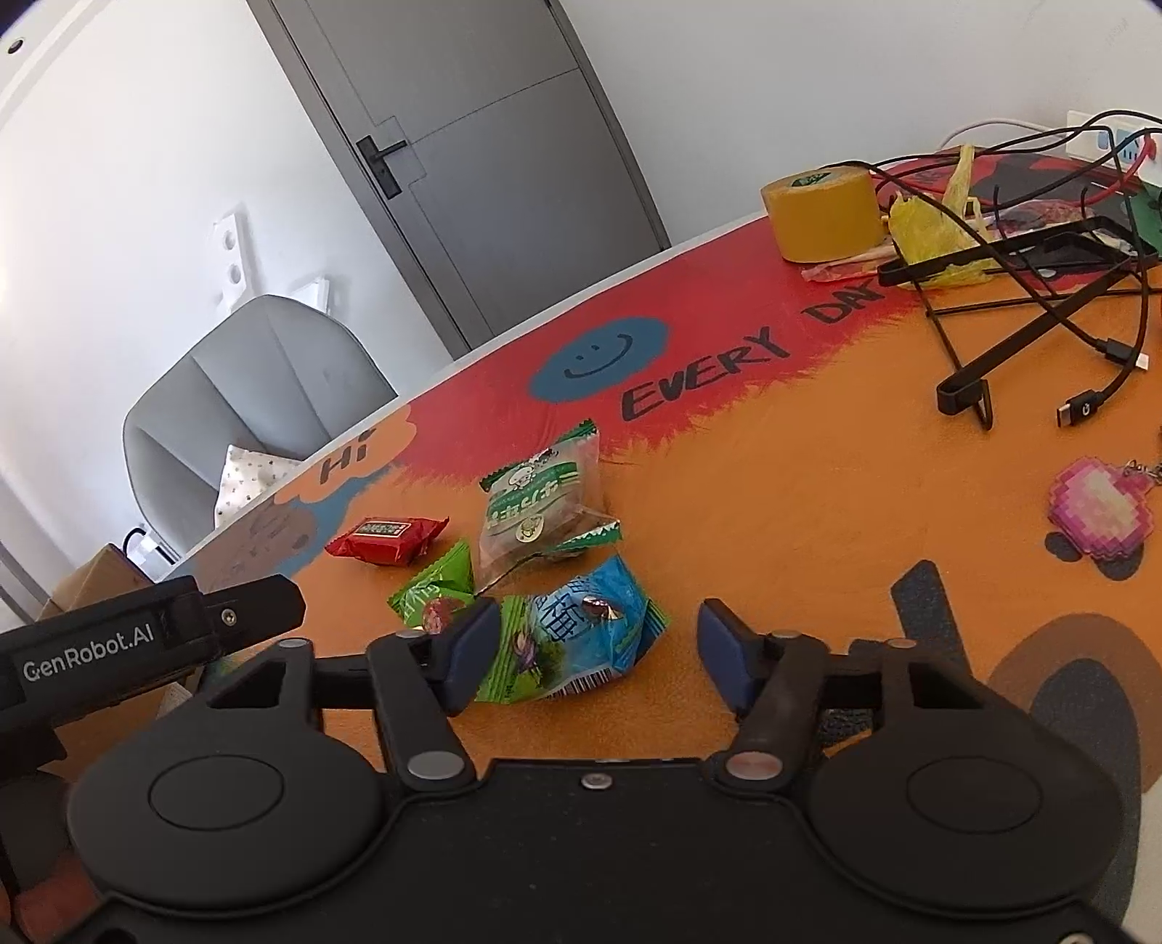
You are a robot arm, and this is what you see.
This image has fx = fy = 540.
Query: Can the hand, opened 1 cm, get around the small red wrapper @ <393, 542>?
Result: No.
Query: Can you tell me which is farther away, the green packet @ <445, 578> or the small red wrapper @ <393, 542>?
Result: small red wrapper
